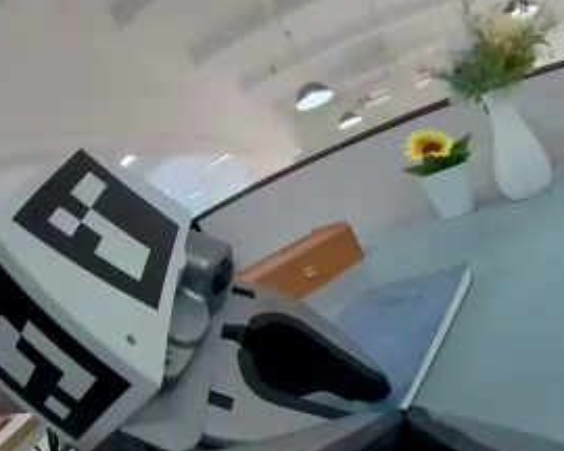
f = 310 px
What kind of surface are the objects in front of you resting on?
They are on a plain, light blue-grey tabletop.

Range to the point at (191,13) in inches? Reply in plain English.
142.1 inches, roughly.

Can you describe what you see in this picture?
A tilted view shows a gripper with black-and-white square markers near a blue book, a brown case-like object, a small potted sunflower and a white vase of flowers.

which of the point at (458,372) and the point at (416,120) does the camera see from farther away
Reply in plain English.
My answer is the point at (416,120).

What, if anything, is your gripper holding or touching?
It seems to be touching the blue book.

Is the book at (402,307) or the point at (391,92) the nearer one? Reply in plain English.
The book at (402,307) is closer.

